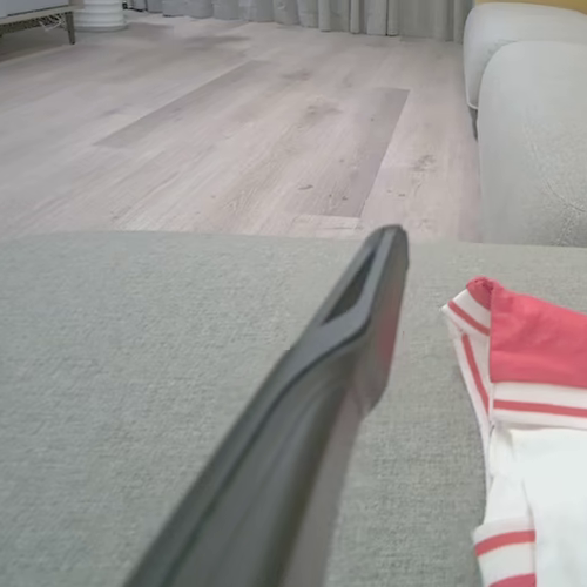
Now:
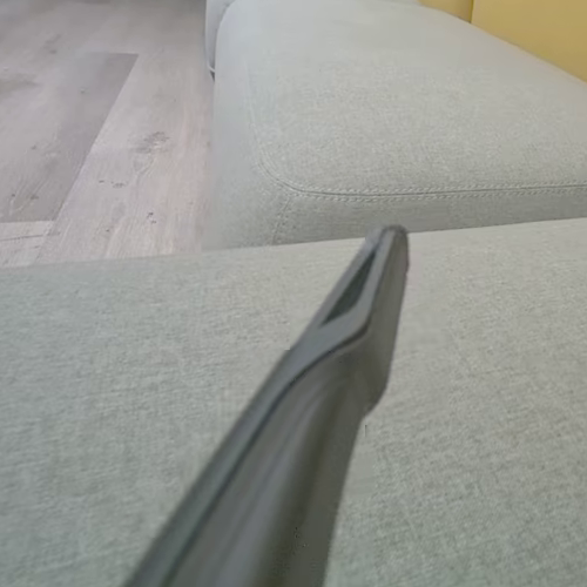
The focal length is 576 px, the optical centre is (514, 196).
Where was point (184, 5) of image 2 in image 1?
[441, 48]
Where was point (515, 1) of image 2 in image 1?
out of view
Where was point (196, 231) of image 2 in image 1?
[459, 238]
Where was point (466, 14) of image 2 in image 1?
out of view
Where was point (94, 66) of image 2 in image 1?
[378, 98]
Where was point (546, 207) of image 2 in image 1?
out of view
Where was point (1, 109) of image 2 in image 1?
[317, 129]
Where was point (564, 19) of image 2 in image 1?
out of view
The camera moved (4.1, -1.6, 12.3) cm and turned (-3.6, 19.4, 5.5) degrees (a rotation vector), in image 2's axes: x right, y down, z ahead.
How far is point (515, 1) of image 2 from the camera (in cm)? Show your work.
Same point in image 1: out of view, so can't triangulate
Estimated depth ≈ 131.8 cm
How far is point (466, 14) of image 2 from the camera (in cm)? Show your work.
Same point in image 1: out of view, so can't triangulate
Estimated depth ≈ 158.9 cm
